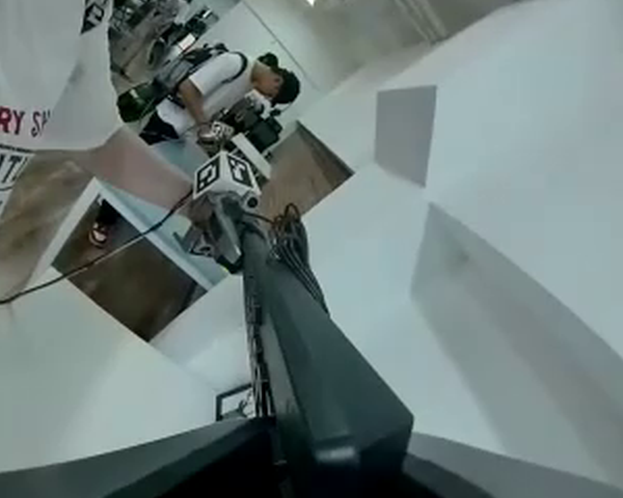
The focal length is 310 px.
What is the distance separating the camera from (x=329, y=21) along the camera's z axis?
4.691 metres

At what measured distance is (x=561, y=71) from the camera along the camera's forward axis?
0.533 meters

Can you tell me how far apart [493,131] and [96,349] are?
3.101 feet

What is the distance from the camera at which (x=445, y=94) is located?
0.548 metres

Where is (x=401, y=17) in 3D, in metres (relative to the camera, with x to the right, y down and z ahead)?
(1.022, -2.639, 3.081)

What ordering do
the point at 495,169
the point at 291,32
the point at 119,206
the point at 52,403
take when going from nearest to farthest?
the point at 52,403 < the point at 495,169 < the point at 119,206 < the point at 291,32

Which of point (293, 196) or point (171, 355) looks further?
point (293, 196)

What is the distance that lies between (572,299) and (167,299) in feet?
7.121

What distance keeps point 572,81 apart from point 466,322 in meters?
0.589

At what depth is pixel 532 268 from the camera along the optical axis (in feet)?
1.166

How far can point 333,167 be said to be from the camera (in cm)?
199.4

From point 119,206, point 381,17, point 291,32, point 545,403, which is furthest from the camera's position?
point 291,32

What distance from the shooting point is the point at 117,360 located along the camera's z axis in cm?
59.8

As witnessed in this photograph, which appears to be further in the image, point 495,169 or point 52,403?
point 495,169

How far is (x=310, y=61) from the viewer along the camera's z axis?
5.080 m

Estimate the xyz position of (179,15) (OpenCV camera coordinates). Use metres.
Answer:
(-1.846, -3.342, 3.726)

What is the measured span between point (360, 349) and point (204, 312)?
0.523 metres

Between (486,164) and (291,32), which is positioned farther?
(291,32)

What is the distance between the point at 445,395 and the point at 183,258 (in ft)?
3.330

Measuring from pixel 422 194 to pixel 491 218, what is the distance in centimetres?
17.7

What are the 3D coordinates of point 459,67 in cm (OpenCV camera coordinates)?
(28.7, -35.5, 53.6)

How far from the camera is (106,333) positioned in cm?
61.8

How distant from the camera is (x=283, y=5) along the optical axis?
459.3 cm
